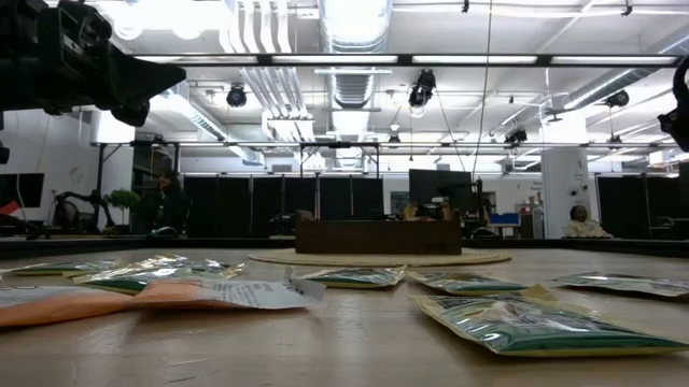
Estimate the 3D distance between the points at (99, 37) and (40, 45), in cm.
12.0
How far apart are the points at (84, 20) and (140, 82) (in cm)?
8.6
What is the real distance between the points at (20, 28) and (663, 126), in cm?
62.0
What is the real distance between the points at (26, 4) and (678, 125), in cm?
63.1
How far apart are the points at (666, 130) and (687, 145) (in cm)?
1.7
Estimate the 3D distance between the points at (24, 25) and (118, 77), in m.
0.12
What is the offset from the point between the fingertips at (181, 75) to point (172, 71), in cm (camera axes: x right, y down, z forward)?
-0.7, -0.3, -0.7
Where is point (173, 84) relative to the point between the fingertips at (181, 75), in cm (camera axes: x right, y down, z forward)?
-1.0, 1.0, 0.2
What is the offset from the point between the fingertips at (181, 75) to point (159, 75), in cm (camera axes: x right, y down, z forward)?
-1.9, 0.4, -1.3
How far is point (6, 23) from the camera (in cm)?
37.6
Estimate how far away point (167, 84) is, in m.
0.41
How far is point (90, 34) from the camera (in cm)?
40.0
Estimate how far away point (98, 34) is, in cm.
41.2
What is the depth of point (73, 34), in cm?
38.0
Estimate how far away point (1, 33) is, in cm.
37.2
